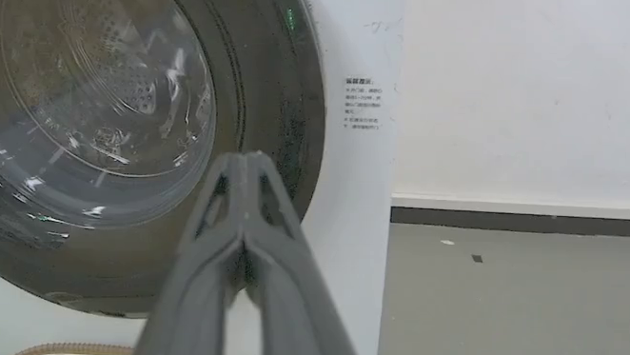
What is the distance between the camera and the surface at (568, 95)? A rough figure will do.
Estimated at 0.89 m.
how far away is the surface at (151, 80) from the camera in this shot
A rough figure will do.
It's about 0.45 m away.
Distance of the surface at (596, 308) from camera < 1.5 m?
yes
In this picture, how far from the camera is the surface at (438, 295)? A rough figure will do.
Roughly 0.88 m from the viewpoint.
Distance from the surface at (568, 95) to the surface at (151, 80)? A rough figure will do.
Around 0.75 m.
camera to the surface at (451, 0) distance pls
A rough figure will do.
Close to 0.83 m.
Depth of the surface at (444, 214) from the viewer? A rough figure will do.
I'd say 1.03 m.
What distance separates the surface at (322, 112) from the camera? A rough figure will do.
0.36 m, roughly.
